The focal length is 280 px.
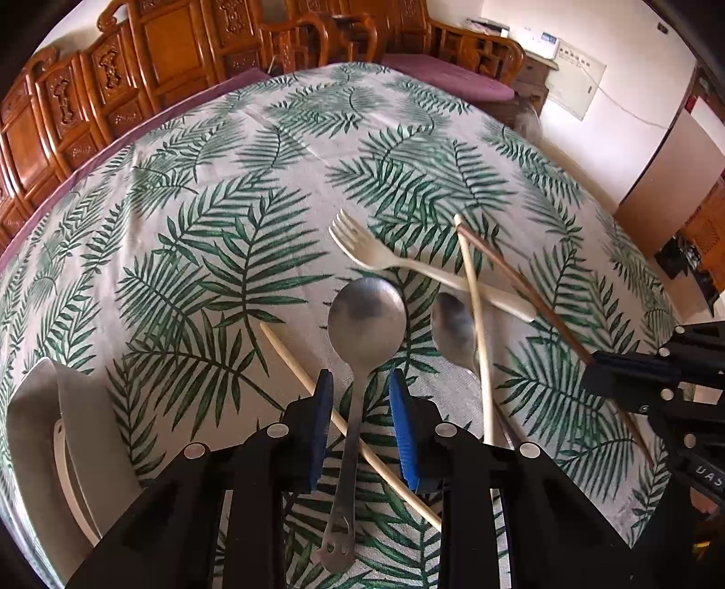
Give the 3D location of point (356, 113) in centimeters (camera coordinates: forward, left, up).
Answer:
(29.1, 0.7, 24.8)

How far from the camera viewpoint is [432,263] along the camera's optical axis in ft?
0.611

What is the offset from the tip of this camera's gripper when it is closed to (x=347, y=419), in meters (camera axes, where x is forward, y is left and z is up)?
(0.009, 0.008, -0.024)

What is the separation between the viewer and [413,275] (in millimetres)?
181

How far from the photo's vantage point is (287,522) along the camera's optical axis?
0.364 ft

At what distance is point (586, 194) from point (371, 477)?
39.9cm

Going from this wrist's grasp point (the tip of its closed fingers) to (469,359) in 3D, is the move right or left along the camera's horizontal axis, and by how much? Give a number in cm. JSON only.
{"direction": "right", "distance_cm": 6.3}

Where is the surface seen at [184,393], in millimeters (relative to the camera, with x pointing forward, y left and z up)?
(138, 107, -51)

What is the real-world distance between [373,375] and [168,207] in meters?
0.241

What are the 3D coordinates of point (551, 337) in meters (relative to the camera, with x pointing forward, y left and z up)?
(0.164, -0.134, -0.021)

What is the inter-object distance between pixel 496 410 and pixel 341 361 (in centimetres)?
9.6

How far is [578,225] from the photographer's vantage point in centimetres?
22.3

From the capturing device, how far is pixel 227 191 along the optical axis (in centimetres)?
21.5

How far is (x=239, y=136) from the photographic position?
26.4cm

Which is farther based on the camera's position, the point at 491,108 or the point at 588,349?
the point at 491,108

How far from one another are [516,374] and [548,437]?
0.049m

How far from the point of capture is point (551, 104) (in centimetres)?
99.8

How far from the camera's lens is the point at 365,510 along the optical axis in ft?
0.382

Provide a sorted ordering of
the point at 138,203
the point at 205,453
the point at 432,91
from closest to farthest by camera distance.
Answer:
the point at 205,453 < the point at 138,203 < the point at 432,91

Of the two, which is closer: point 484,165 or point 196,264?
point 196,264

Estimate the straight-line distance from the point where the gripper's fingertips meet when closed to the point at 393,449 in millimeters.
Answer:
42

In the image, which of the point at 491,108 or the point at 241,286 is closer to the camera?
the point at 241,286

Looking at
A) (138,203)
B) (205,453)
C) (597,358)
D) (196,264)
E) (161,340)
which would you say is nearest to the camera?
(205,453)

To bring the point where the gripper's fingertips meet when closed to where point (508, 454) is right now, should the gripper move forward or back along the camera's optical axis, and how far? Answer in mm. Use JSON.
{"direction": "back", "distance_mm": 62}

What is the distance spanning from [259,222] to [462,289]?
15.6cm

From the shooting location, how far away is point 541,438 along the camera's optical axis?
0.133m

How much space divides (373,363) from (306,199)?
5.56 inches
